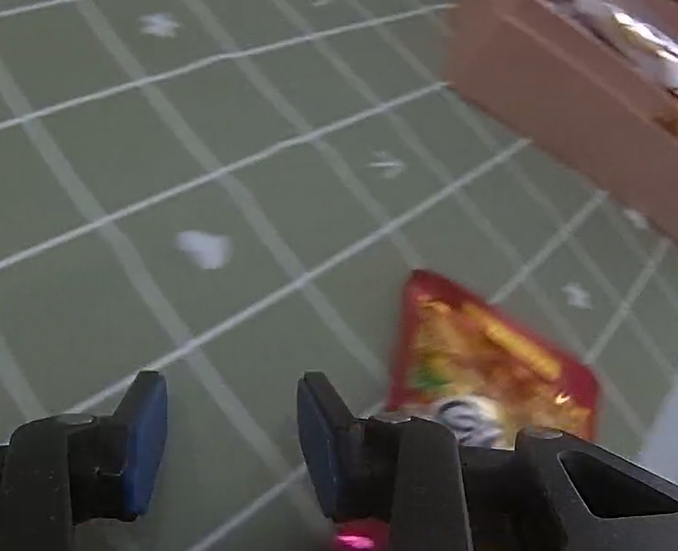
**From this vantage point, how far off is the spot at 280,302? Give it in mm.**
~221 millimeters

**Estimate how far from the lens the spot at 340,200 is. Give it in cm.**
~25.9 centimeters

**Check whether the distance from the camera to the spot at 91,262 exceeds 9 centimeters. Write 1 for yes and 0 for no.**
1

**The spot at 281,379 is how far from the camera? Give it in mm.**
~207 millimeters

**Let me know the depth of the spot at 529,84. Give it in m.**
~0.328 meters

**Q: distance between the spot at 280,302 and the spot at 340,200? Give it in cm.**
~5.6 centimeters

